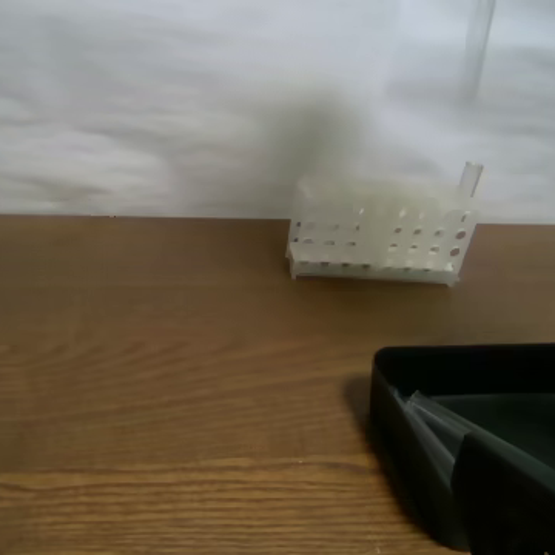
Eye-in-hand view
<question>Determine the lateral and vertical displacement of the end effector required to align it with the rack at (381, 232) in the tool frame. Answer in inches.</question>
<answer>Shift 6.4 inches right and 4.1 inches down.</answer>
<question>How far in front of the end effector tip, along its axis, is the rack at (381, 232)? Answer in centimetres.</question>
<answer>It's 40.3 centimetres.</answer>
